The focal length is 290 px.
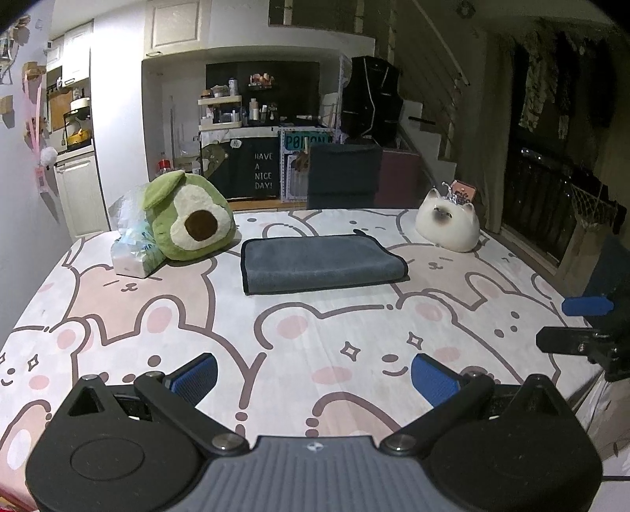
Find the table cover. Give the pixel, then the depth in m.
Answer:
(315, 327), 0.436 m

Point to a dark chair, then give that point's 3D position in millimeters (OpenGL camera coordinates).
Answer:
(343, 177), at (147, 547, -1389)

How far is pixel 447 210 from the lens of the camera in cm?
64.6

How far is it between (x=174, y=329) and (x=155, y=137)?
224.1 cm

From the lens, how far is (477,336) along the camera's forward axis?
1.399 feet

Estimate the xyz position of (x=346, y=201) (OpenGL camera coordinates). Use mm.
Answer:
(170, 451, -1481)

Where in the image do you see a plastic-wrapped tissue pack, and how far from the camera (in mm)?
[134,252], 483 mm

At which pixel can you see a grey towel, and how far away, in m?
[321, 264], 0.555 m

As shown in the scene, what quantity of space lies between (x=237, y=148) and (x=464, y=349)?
2.15 m

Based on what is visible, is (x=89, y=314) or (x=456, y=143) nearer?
(x=89, y=314)

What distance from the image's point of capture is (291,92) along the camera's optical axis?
6.889ft

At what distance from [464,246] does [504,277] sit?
12.9 cm

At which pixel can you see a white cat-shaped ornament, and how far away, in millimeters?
(449,227), 642 millimeters

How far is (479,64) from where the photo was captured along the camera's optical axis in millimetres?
1998

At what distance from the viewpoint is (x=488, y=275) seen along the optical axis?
1.921 ft

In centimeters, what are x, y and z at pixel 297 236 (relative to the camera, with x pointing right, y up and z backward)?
(-3.6, 11.8, -67.5)

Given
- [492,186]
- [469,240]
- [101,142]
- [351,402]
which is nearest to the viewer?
[351,402]

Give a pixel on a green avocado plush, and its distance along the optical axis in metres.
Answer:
(187, 219), 0.530 metres

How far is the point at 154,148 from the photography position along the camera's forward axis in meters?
1.91

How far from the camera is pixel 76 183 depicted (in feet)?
5.59

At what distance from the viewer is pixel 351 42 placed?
1.57m

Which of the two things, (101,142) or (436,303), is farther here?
(101,142)

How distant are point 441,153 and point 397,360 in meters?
2.54
